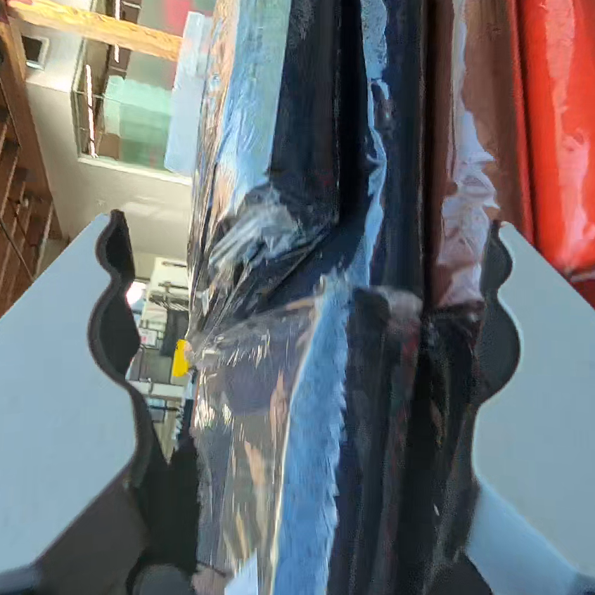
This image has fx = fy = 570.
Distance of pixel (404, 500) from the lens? Pixel (404, 500) sits about 258 mm away.
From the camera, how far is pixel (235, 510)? It's about 281 mm away.
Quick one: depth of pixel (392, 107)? Maybe 278 mm.
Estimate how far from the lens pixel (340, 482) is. Approximately 215 mm.
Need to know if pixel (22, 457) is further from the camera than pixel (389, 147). no
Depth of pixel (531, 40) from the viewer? 288 mm, roughly.
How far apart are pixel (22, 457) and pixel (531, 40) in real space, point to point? Estimated: 308 mm.
